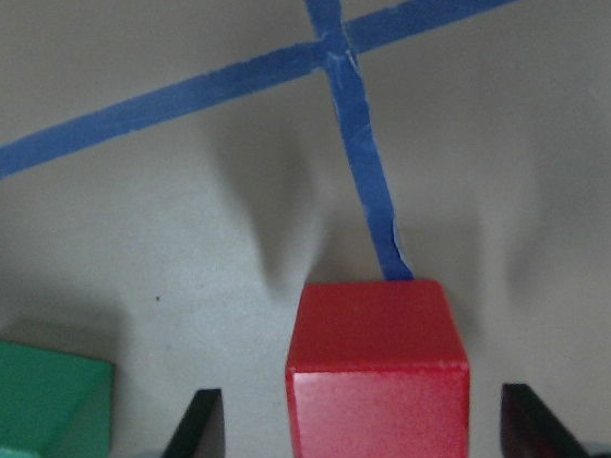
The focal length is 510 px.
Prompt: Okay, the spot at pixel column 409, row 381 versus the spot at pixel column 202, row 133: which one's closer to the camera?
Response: The spot at pixel column 409, row 381

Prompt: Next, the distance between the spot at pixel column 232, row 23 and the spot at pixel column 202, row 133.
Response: 3.5 cm

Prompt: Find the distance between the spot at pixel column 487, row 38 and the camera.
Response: 14.7 cm

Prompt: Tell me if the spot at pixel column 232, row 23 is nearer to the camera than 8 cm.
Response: No

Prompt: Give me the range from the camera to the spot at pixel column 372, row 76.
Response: 15.4 cm

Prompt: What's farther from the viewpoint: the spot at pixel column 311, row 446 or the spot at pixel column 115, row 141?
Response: The spot at pixel column 115, row 141

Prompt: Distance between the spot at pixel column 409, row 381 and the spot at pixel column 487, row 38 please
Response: 10.1 cm

